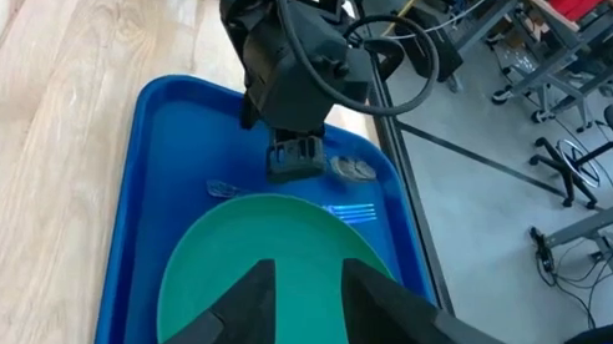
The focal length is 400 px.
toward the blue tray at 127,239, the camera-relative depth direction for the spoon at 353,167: closer
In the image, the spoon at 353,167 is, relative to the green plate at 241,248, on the right.
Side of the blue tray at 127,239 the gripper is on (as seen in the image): right
